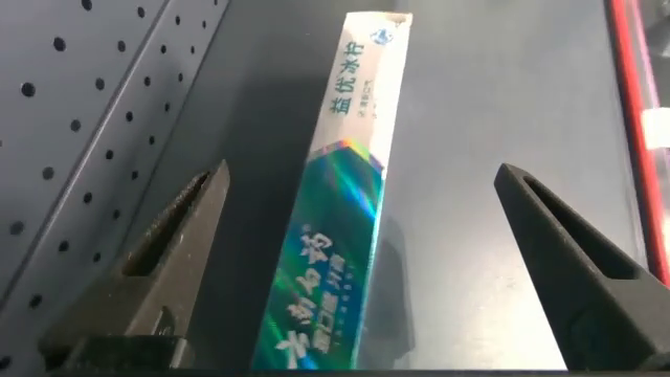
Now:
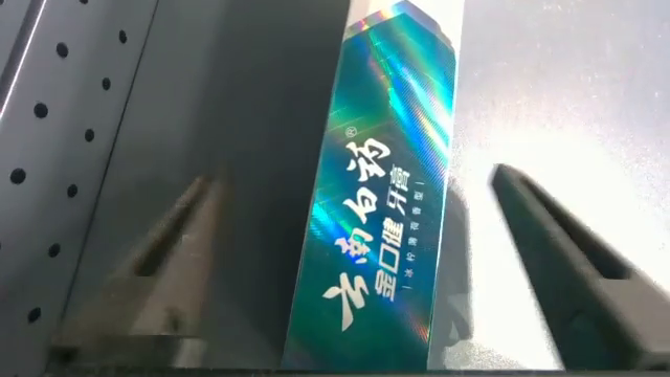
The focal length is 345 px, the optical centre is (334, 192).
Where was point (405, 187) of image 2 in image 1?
[341, 270]
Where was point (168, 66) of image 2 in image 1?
[182, 161]
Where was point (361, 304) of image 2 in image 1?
[303, 355]
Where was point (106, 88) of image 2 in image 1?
[133, 177]
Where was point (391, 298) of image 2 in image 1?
[325, 351]
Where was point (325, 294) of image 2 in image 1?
[277, 346]
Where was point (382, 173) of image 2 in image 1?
[325, 258]
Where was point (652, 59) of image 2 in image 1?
[549, 174]
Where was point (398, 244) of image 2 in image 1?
[333, 311]
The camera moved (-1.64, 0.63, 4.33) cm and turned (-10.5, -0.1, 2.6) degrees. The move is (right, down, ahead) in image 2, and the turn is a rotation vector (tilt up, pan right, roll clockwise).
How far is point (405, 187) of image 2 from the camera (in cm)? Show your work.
In image 1: (341, 270)
Lens distortion: small
With the camera's turn undone = (341, 270) rotated by (10.5, 0.1, -2.6) degrees = (343, 205)
Parallax in x = 343 - 405 = -62 px
Pixels from centre = 343 - 334 = 9 px
Depth = (focal length * move right - pixels from centre * move ahead) / parallax = (345 * (-1.64) - 9 * 4.33) / (-62) = (-565.8 - 38.97) / (-62) = -604.77 / (-62) = 9.8 cm
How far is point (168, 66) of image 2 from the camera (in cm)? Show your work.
In image 1: (182, 161)
Lens distortion: small
With the camera's turn undone = (182, 161) rotated by (10.5, 0.1, -2.6) degrees = (175, 103)
Parallax in y = 103 - 66 = 37 px
Pixels from centre = 103 - 192 = -89 px
Depth = (focal length * move down - pixels from centre * move ahead) / parallax = (345 * 0.63 - (-89) * 4.33) / 37 = (217.35 - (-385.37)) / 37 = 602.72 / 37 = 16.3 cm
